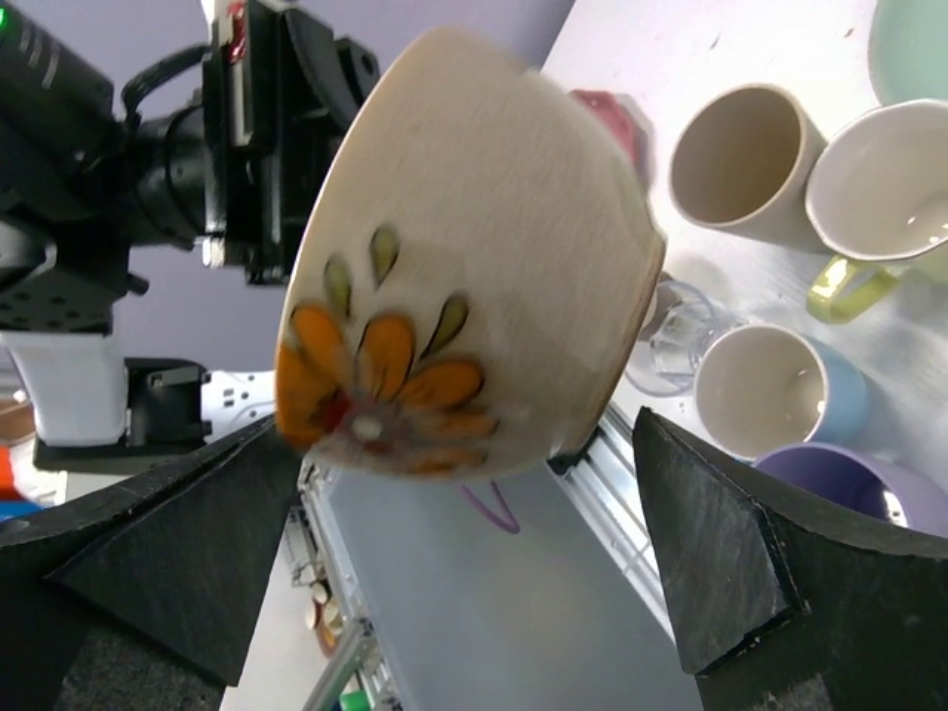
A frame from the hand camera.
- You're trying to reach the orange flower at pixel 388,378. Move left or right?
- left
- From this vantage point, how far off is the orange flower at pixel 388,378?
- 4.4 inches
